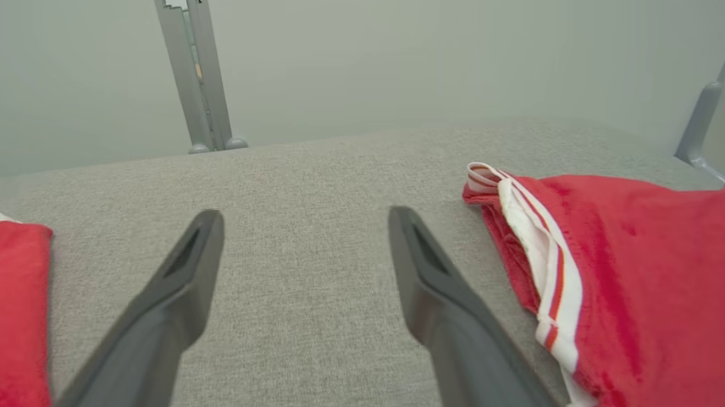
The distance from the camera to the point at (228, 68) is 655 mm.
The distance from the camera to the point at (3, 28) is 527 mm.
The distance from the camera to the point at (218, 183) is 346 mm.
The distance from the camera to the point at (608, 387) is 185 mm.
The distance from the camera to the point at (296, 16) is 636 mm.
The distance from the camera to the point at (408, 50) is 712 mm.
